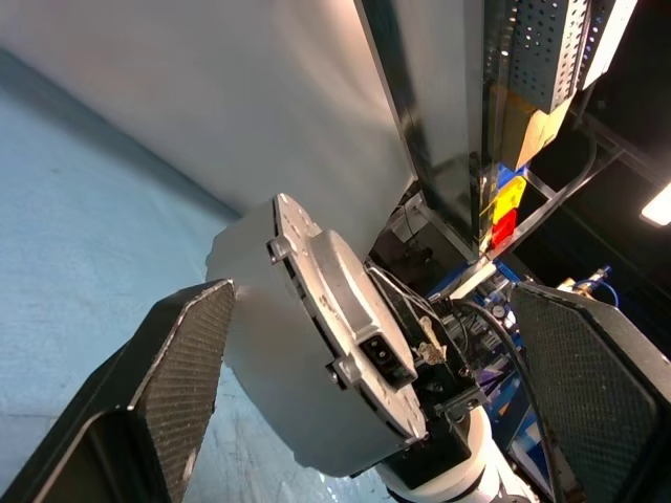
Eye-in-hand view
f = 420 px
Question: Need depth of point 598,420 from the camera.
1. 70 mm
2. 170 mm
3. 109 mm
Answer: 1

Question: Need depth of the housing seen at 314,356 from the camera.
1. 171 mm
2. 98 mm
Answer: 2

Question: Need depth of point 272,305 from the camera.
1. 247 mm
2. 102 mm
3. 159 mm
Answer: 2

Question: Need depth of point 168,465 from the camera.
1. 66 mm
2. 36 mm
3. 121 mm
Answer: 1

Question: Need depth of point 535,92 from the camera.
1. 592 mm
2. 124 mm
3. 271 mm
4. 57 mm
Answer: 1

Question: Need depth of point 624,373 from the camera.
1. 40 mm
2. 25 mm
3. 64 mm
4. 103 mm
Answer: 3

